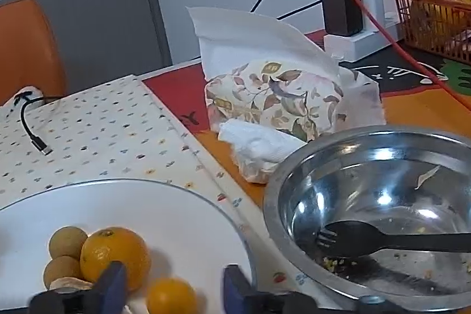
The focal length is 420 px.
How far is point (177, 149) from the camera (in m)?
0.37
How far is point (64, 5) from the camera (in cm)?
163.4
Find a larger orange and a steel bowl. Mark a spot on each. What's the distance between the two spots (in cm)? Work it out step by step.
Larger orange: pixel (114, 243), depth ≈ 22.0 cm
Steel bowl: pixel (410, 179), depth ≈ 21.9 cm
Offset across the image ≈ 17.2 cm
Depth offset = 22.0 − 21.9 = 0.1 cm
Straight-line distance = √(offset across the image² + depth offset²) = √(17.2² + 0.1²) = 17.2 cm
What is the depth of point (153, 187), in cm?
25.8
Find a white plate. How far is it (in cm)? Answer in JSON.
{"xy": [193, 241], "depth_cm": 22.6}
